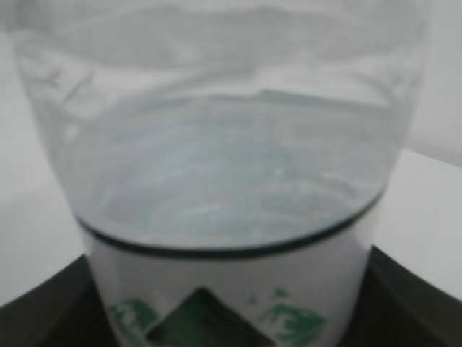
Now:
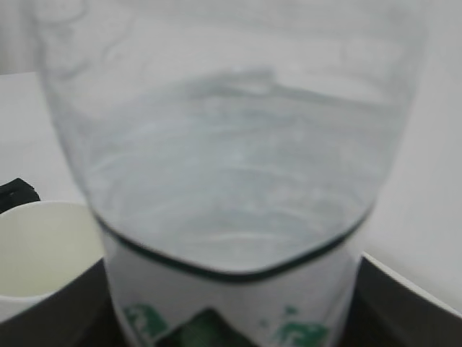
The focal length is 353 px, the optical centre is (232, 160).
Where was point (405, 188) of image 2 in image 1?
out of view
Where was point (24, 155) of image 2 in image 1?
out of view
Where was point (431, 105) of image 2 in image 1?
out of view
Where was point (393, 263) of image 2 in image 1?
out of view
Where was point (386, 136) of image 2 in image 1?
out of view
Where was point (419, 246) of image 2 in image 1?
out of view
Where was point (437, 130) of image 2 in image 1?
out of view
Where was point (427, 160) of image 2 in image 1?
out of view
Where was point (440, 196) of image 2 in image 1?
out of view
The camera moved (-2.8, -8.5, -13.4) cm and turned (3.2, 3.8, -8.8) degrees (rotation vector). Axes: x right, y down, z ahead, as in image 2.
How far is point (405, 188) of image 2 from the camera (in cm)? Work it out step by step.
Same point in image 1: out of view, so can't triangulate
Estimated depth ≈ 39.0 cm
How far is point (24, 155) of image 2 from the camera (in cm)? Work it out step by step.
Same point in image 1: out of view, so can't triangulate
Estimated depth ≈ 52.1 cm
